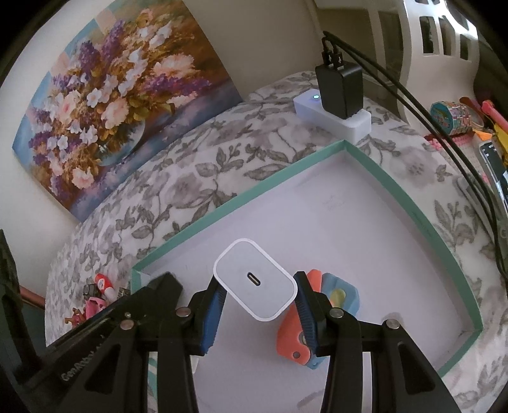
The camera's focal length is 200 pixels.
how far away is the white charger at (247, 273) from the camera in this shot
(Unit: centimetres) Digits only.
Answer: 9.3
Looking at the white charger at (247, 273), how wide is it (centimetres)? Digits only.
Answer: 2.7
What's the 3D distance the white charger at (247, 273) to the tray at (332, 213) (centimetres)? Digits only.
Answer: 11.5
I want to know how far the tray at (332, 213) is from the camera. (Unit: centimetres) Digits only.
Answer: 17.3
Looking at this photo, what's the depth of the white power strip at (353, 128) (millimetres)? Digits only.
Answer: 188
